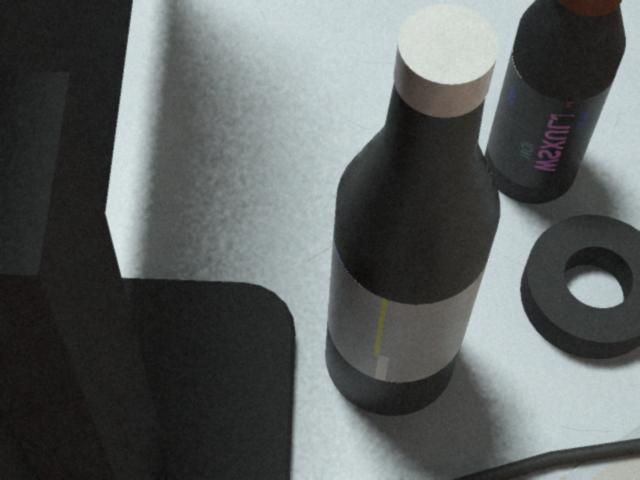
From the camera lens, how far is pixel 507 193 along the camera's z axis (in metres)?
0.61

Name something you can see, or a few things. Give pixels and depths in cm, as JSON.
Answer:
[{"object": "bottle", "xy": [415, 221], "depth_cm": 41.6}]

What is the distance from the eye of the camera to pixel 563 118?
1.783ft

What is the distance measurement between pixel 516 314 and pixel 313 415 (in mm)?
108

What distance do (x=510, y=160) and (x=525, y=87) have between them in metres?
0.06

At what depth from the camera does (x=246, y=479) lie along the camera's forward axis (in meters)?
0.53

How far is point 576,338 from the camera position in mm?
555

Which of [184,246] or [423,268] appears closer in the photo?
[423,268]

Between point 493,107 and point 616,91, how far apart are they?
0.07 m

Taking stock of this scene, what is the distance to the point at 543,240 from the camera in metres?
0.58

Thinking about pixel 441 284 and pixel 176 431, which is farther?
pixel 176 431

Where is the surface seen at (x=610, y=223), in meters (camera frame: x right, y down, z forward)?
(0.138, -0.008, 0.582)

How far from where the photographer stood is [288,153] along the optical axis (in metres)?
0.62

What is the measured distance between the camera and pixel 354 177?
0.43 meters

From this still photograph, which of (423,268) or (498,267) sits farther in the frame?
(498,267)

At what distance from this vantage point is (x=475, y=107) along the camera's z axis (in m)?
0.37

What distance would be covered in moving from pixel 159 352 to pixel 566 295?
0.614 ft

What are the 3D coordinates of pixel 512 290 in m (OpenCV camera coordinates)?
(0.092, 0.024, 0.585)
